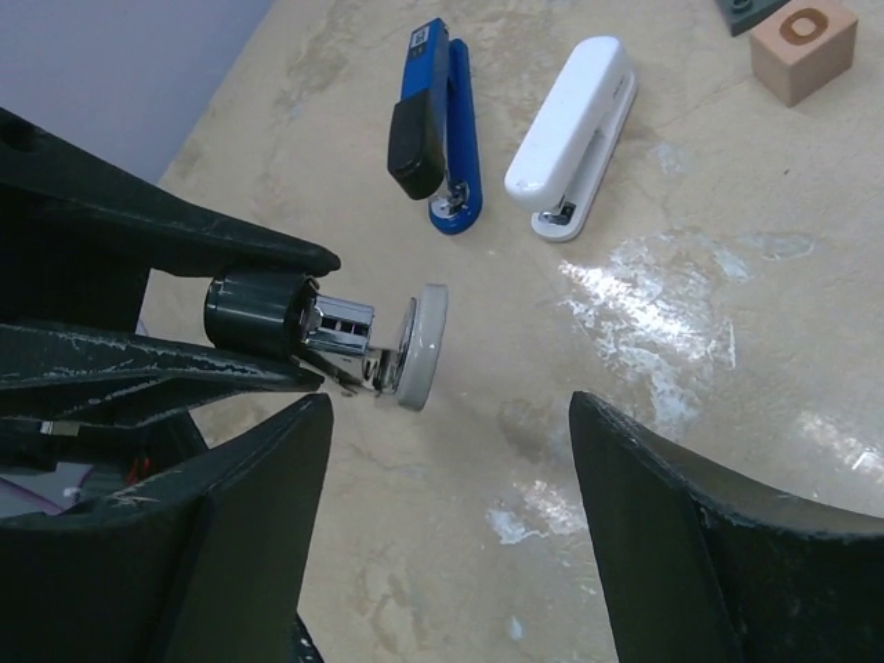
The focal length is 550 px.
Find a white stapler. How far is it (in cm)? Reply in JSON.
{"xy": [557, 169], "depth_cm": 26.5}
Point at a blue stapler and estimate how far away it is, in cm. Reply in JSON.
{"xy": [434, 144], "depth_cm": 30.9}
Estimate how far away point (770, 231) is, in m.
0.25
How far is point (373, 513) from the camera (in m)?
0.33
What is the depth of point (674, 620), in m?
0.08
